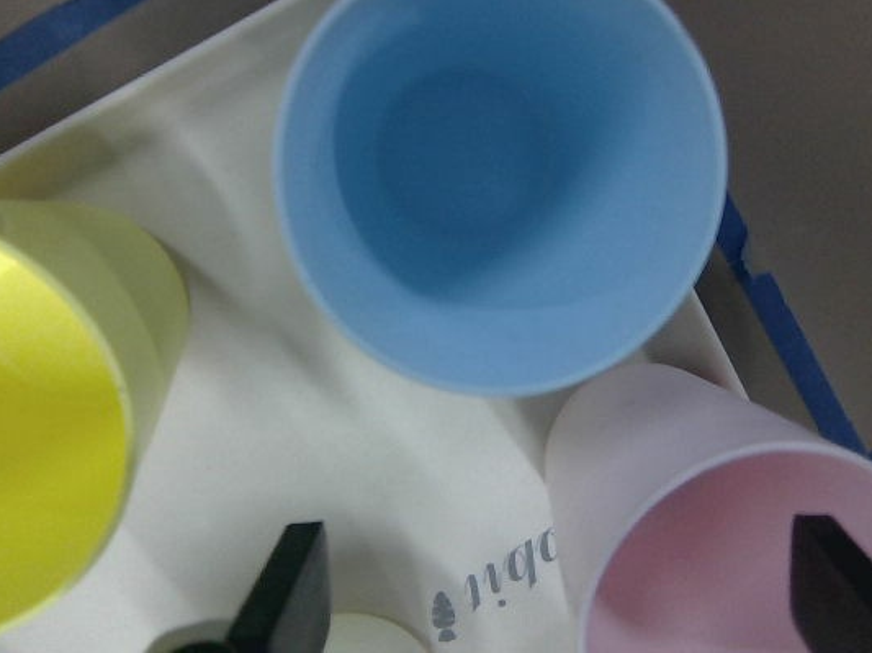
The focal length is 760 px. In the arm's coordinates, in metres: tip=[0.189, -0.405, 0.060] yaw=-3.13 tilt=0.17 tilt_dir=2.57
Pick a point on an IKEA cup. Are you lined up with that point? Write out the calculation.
IKEA cup: pixel (82, 293)
Going straight down, the gripper lands at: (508, 419)
Gap right in the picture ≈ -0.082 m
Gap up in the picture ≈ 0.060 m
Picture right, in the arm's axes = (cos(yaw), sin(yaw)) = (cos(-3.13), sin(-3.13)) = (-1.000, -0.012)
Picture up, in the arm's axes = (-sin(yaw), cos(yaw)) = (0.012, -1.000)
Move = gap right * picture right + gap up * picture up = -0.082 * (-1.000, -0.012) + 0.060 * (0.012, -1.000) = (0.083, -0.059) m
New position = tip + move = (0.189, -0.405) + (0.083, -0.059) = (0.272, -0.464) m
Length of the move = sqrt(0.083^2 + (-0.059)^2) = 0.102 m
Lined up (within 0.02 m)? 0.102 >= 0.02, so no
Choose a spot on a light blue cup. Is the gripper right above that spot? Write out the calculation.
Light blue cup: pixel (503, 157)
Going straight down, the gripper lands at: (508, 419)
Gap right in the picture ≈ -0.002 m
Gap up in the picture ≈ 0.076 m
Picture right, in the arm's axes = (cos(yaw), sin(yaw)) = (cos(-3.13), sin(-3.13)) = (-1.000, -0.012)
Picture up, in the arm's axes = (-sin(yaw), cos(yaw)) = (0.012, -1.000)
Move = gap right * picture right + gap up * picture up = -0.002 * (-1.000, -0.012) + 0.076 * (0.012, -1.000) = (0.003, -0.076) m
New position = tip + move = (0.189, -0.405) + (0.003, -0.076) = (0.192, -0.481) m
Length of the move = sqrt(0.003^2 + (-0.076)^2) = 0.076 m
Lined up (within 0.02 m)? 0.076 >= 0.02, so no
